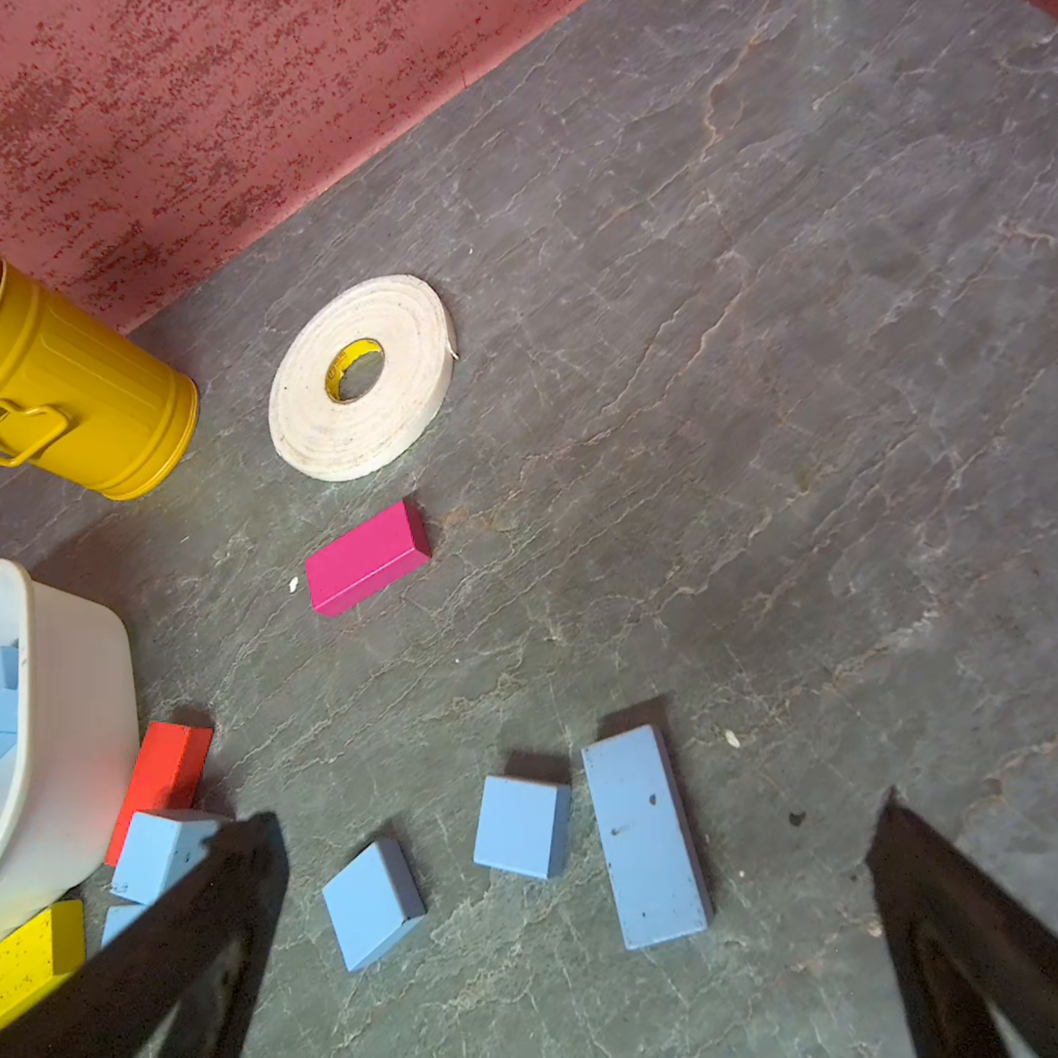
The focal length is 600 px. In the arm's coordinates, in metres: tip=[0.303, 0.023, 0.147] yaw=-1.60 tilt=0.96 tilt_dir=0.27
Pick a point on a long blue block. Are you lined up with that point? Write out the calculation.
Long blue block: pixel (662, 899)
Going straight down, the gripper lands at: (723, 833)
Gap right in the image ≈ -0.018 m
Gap up in the image ≈ -0.018 m
Image right, in the arm's axes = (cos(yaw), sin(yaw)) = (cos(-1.60), sin(-1.60)) = (-0.029, -1.000)
Image up, in the arm's axes = (-sin(yaw), cos(yaw)) = (1.000, -0.029)
Move = gap right × image right + gap up × image up = -0.018 × (-0.029, -1.000) + (-0.018) × (1.000, -0.029) = (-0.017, 0.019) m
New position = tip + move = (0.303, 0.023) + (-0.017, 0.019) = (0.286, 0.042) m
Length of the move = √((-0.017)² + 0.019²) = 0.025 m
Lined up (within 0.02 m)? 0.025 ≥ 0.02, so no
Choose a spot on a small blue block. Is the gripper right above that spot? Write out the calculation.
Small blue block: pixel (376, 907)
Going straight down, the gripper lands at: (723, 833)
Gap right in the image ≈ -0.129 m
Gap up in the image ≈ -0.026 m
Image right, in the arm's axes = (cos(yaw), sin(yaw)) = (cos(-1.60), sin(-1.60)) = (-0.029, -1.000)
Image up, in the arm's axes = (-sin(yaw), cos(yaw)) = (1.000, -0.029)
Move = gap right × image right + gap up × image up = -0.129 × (-0.029, -1.000) + (-0.026) × (1.000, -0.029) = (-0.022, 0.130) m
New position = tip + move = (0.303, 0.023) + (-0.022, 0.130) = (0.281, 0.153) m
Length of the move = √((-0.022)² + 0.130²) = 0.132 m
Lined up (within 0.02 m)? 0.132 ≥ 0.02, so no
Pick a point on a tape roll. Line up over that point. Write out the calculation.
Tape roll: pixel (334, 437)
Going straight down, the gripper lands at: (723, 833)
Gap right in the image ≈ -0.191 m
Gap up in the image ≈ 0.179 m
Image right, in the arm's axes = (cos(yaw), sin(yaw)) = (cos(-1.60), sin(-1.60)) = (-0.029, -1.000)
Image up, in the arm's axes = (-sin(yaw), cos(yaw)) = (1.000, -0.029)
Move = gap right × image right + gap up × image up = -0.191 × (-0.029, -1.000) + 0.179 × (1.000, -0.029) = (0.185, 0.186) m
New position = tip + move = (0.303, 0.023) + (0.185, 0.186) = (0.488, 0.209) m
Length of the move = √(0.185² + 0.186²) = 0.262 m
Already lined up (within 0.02 m)? 0.262 ≥ 0.02, so no
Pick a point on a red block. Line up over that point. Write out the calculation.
Red block: pixel (173, 750)
Going straight down, the gripper lands at: (723, 833)
Gap right in the image ≈ -0.255 m
Gap up in the image ≈ 0.029 m
Image right, in the arm's axes = (cos(yaw), sin(yaw)) = (cos(-1.60), sin(-1.60)) = (-0.029, -1.000)
Image up, in the arm's axes = (-sin(yaw), cos(yaw)) = (1.000, -0.029)
Move = gap right × image right + gap up × image up = -0.255 × (-0.029, -1.000) + 0.029 × (1.000, -0.029) = (0.036, 0.254) m
New position = tip + move = (0.303, 0.023) + (0.036, 0.254) = (0.339, 0.277) m
Length of the move = √(0.036² + 0.254²) = 0.257 m
Already lined up (within 0.02 m)? 0.257 ≥ 0.02, so no
